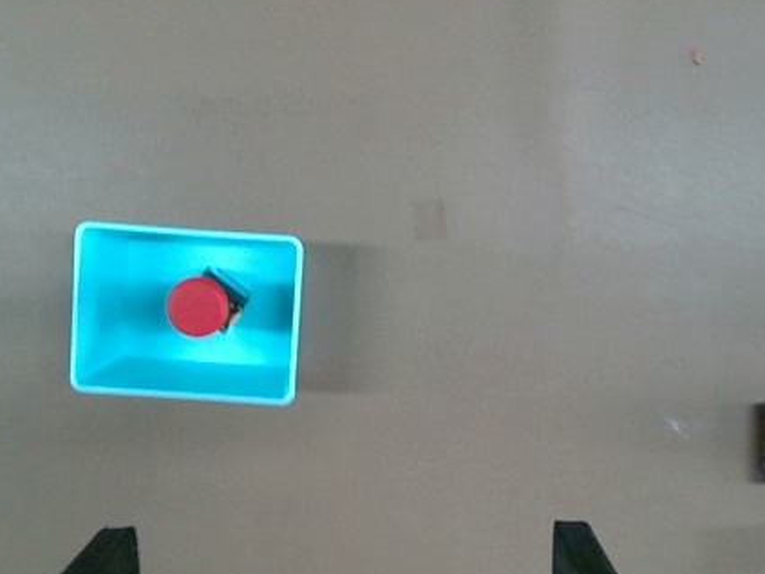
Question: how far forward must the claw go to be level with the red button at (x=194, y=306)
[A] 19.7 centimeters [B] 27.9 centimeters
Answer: [B] 27.9 centimeters

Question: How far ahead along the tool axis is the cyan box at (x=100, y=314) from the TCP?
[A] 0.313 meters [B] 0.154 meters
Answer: [A] 0.313 meters

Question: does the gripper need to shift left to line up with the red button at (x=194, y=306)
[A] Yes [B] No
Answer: [A] Yes

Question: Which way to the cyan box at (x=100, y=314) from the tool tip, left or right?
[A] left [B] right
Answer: [A] left

